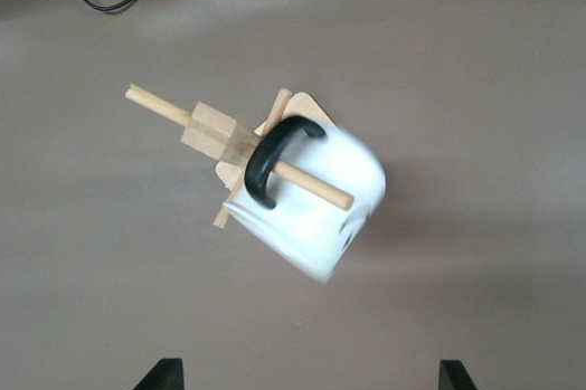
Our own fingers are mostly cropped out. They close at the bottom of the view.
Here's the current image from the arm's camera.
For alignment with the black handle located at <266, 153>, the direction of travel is left.
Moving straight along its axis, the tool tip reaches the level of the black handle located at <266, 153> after 9.3 centimeters.
